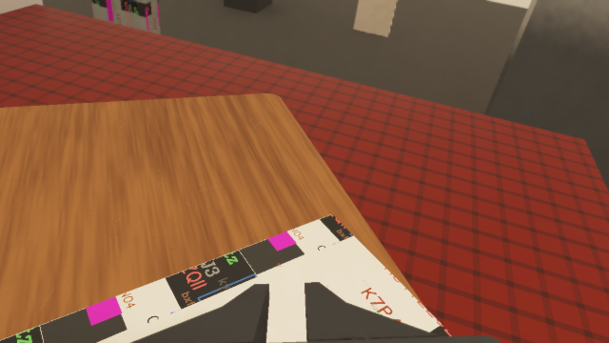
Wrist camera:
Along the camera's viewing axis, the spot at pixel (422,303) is 11.1 inches out.
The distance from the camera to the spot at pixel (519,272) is 12.4 inches.
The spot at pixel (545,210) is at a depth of 15.0 inches.
